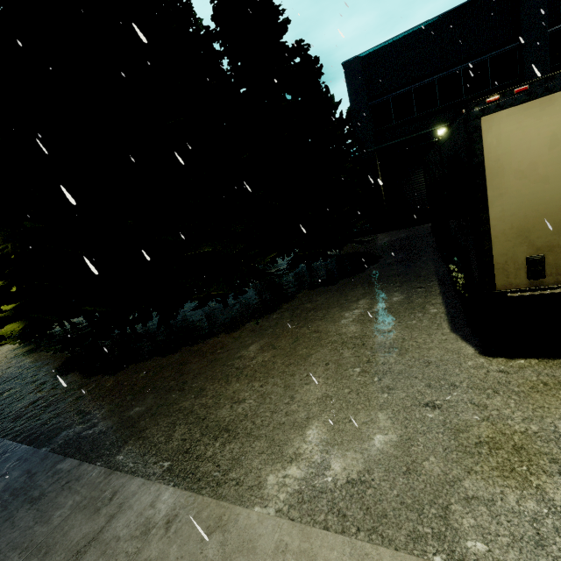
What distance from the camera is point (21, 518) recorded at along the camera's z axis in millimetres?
3578

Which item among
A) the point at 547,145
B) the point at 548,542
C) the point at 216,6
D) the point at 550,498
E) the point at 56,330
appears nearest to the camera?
the point at 548,542

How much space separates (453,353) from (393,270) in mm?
5628

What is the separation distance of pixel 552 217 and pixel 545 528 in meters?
3.22

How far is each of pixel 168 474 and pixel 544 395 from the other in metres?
4.96

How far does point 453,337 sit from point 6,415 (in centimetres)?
1035

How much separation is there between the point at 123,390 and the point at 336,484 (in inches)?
218

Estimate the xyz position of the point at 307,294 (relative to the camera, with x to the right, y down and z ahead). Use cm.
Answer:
(94, 51, 988)

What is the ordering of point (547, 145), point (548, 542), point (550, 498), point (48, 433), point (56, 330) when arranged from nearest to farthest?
point (548, 542) < point (550, 498) < point (547, 145) < point (48, 433) < point (56, 330)

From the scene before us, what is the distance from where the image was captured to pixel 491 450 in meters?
3.00

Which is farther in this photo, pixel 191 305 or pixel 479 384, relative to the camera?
pixel 191 305

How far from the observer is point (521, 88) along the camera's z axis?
125 inches

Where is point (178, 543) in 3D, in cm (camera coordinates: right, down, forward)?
(-101, 260, 278)

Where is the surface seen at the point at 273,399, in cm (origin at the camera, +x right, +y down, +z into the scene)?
(-11, 203, 480)

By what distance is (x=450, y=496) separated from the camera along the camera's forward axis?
2.68 meters

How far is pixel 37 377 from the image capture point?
904 centimetres

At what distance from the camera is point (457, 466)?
2930 mm

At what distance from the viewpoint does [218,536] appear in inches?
108

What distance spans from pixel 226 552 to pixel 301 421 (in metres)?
1.80

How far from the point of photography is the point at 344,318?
7180 millimetres

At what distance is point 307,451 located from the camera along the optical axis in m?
3.60

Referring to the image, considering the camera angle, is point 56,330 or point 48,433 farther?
point 56,330

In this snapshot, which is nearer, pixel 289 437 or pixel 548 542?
pixel 548 542
